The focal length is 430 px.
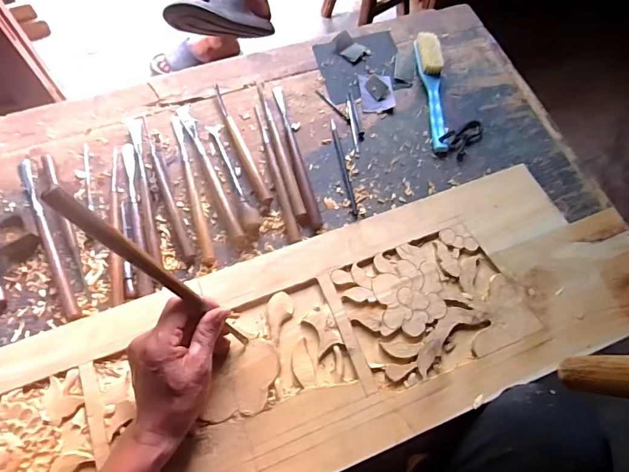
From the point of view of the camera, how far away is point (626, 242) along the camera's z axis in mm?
555

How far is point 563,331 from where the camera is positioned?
0.50 meters

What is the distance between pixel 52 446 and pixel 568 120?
4.602ft

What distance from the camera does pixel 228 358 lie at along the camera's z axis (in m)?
0.48

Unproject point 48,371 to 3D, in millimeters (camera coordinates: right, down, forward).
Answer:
(-297, 151, 475)

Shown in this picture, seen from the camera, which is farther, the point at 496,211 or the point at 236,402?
the point at 496,211

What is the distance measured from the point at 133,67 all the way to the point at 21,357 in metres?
1.15

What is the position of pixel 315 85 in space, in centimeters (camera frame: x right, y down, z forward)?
(0.2, -25.0, 70.9)

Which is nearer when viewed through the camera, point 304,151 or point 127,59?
point 304,151

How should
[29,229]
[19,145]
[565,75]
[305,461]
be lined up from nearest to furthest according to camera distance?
[305,461]
[29,229]
[19,145]
[565,75]

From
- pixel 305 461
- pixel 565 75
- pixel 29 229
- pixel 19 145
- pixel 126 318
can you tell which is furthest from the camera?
pixel 565 75

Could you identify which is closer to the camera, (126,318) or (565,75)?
(126,318)

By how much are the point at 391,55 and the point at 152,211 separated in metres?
0.47

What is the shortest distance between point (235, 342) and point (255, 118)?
0.36 metres

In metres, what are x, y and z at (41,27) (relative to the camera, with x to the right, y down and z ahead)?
(-0.884, -0.675, 1.379)

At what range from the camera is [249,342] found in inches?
19.43

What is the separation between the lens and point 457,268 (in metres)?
0.54

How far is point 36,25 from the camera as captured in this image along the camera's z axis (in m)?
1.37

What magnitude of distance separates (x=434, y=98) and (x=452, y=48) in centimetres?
12.7

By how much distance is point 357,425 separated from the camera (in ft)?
1.52

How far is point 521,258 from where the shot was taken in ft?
1.78

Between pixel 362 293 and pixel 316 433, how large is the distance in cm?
16.8

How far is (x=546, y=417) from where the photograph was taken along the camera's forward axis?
1.453ft
